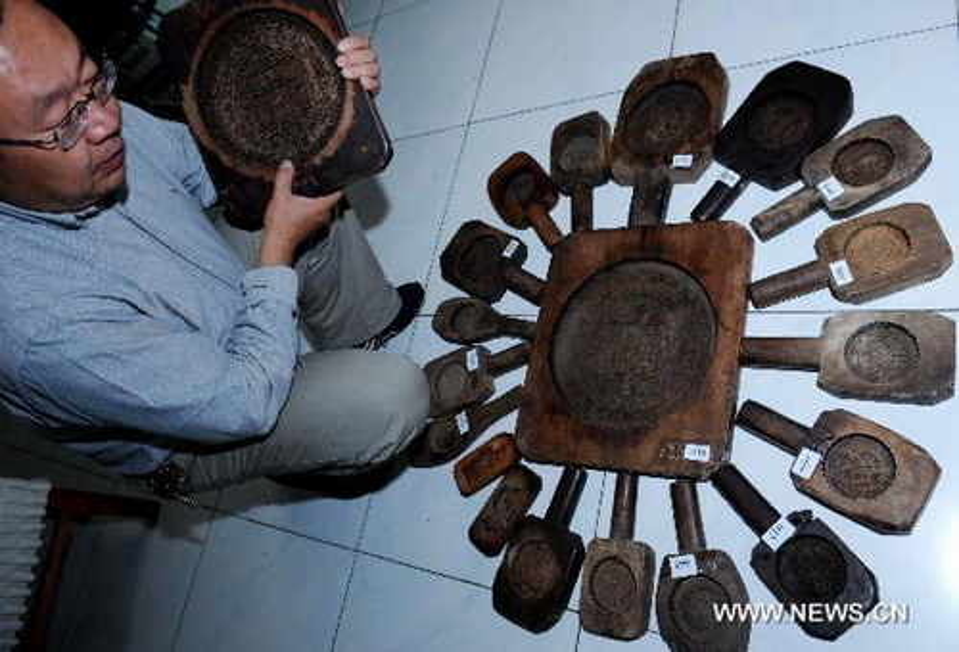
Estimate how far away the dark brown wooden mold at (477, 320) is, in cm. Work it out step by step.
Edge pixels: (432, 322), (534, 322)
Real span ≈ 29.4 cm
Span in pixels = 534 − 432 = 102 px
Focal length ≈ 690 px
Distance from the camera = focal length × real span ÷ span in pixels = 690 × 29.4 ÷ 102 = 198.9 cm
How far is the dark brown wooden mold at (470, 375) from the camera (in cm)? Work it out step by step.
Edge pixels: (427, 383), (529, 355)
Real span ≈ 29.2 cm
Span in pixels = √((529 − 427)² + (383 − 355)²) = 106 px
Distance from the camera = focal length × real span ÷ span in pixels = 690 × 29.2 ÷ 106 = 190.1 cm
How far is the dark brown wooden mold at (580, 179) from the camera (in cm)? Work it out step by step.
Edge pixels: (580, 114), (579, 230)
Real span ≈ 31.8 cm
Span in pixels = √((580 − 579)² + (230 − 114)²) = 116 px
Distance from the camera = focal length × real span ÷ span in pixels = 690 × 31.8 ÷ 116 = 189.2 cm
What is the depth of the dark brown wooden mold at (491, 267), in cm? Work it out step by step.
Edge pixels: (444, 247), (542, 290)
Real span ≈ 30.9 cm
Span in pixels = √((542 − 444)² + (290 − 247)²) = 107 px
Distance from the camera = focal length × real span ÷ span in pixels = 690 × 30.9 ÷ 107 = 199.3 cm
